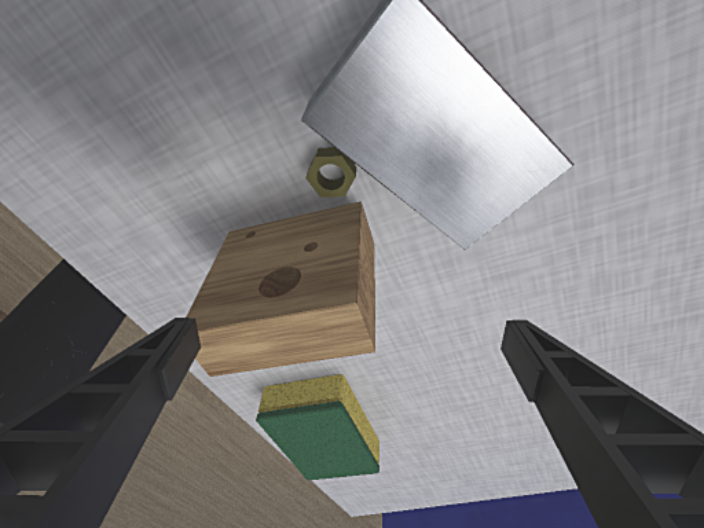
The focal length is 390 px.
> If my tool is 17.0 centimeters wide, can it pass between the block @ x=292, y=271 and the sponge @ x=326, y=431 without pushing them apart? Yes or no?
no
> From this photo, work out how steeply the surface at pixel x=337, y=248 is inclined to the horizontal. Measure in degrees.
90
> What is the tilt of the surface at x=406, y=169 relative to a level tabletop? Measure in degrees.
0
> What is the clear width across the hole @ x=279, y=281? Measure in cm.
1.8
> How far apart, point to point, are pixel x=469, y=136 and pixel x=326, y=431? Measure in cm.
21.5
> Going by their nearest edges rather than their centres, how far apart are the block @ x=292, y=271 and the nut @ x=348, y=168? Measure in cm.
0.9
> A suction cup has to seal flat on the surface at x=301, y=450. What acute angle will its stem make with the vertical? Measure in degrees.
0
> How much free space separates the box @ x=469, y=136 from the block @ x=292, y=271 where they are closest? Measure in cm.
2.2
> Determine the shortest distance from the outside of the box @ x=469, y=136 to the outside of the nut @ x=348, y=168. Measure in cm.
0.7
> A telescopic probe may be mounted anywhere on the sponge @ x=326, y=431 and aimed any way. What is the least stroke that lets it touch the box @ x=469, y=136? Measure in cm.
13.9
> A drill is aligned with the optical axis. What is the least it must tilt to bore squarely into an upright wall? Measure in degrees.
51
